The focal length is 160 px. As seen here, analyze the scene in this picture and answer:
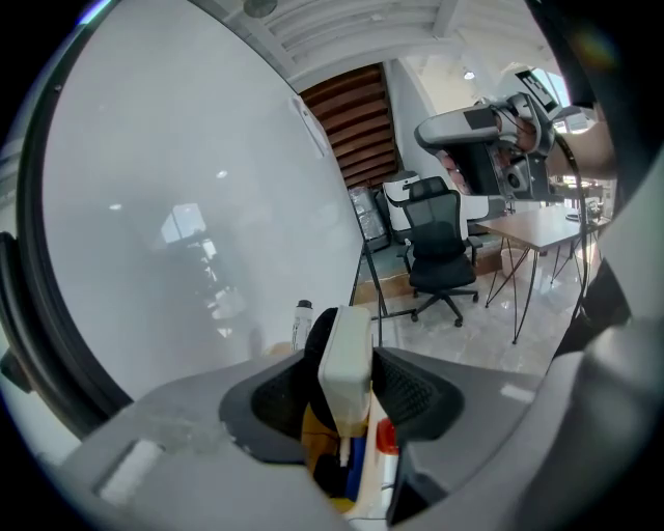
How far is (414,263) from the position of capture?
137.6 centimetres

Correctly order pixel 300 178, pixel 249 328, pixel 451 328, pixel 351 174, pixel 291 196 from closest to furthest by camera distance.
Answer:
pixel 249 328 → pixel 291 196 → pixel 300 178 → pixel 451 328 → pixel 351 174

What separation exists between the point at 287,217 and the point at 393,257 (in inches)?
87.18

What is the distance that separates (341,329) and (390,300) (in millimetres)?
1757

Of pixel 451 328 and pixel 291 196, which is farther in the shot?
pixel 451 328

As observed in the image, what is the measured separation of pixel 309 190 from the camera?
1.267 ft

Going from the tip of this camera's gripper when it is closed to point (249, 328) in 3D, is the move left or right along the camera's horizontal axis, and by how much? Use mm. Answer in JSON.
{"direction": "left", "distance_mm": 95}

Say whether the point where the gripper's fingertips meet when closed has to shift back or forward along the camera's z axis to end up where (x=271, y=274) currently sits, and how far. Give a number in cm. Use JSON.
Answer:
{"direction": "forward", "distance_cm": 8.4}

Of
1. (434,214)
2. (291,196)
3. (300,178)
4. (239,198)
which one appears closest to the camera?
(239,198)

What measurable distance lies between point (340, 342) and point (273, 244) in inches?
6.74

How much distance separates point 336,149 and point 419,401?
2.917m

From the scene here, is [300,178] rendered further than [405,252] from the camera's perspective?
No

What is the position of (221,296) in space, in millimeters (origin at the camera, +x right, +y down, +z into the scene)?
(-102, 25, 121)

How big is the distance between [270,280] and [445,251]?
1.514 metres

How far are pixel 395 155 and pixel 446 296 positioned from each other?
2.570 metres

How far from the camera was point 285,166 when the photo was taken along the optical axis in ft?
0.948

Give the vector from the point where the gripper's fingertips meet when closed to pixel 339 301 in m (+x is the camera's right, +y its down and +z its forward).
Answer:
(0.004, 0.032, 0.290)

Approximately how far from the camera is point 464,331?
0.970 meters

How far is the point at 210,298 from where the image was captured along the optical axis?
4.33 inches

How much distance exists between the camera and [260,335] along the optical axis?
153mm

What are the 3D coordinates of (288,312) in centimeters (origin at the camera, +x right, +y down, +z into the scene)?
(-6.5, 6.2, 21.0)

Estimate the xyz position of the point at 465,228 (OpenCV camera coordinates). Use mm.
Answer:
(1344, -412, 1319)

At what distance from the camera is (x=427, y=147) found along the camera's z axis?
0.127 metres

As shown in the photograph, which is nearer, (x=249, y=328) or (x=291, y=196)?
(x=249, y=328)

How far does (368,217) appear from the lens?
2444mm

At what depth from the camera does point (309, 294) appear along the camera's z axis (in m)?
0.276

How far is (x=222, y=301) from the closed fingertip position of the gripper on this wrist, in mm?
112
